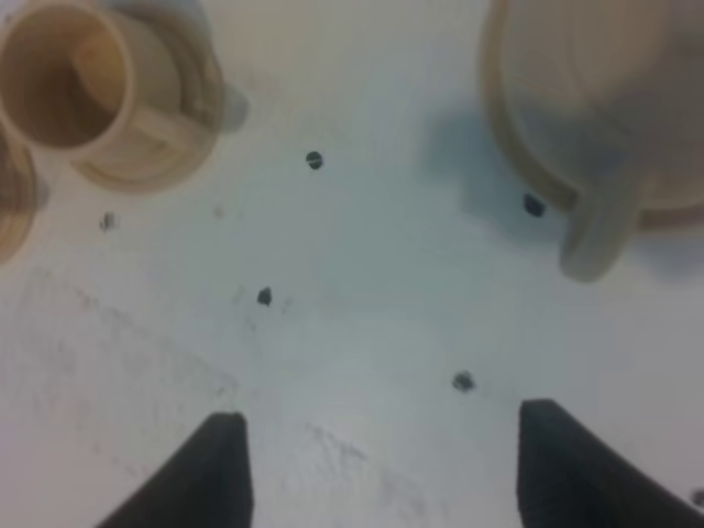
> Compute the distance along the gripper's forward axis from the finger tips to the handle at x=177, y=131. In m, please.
0.140m
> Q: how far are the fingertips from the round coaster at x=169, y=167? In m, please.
0.167m
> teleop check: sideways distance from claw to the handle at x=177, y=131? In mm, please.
left 60mm
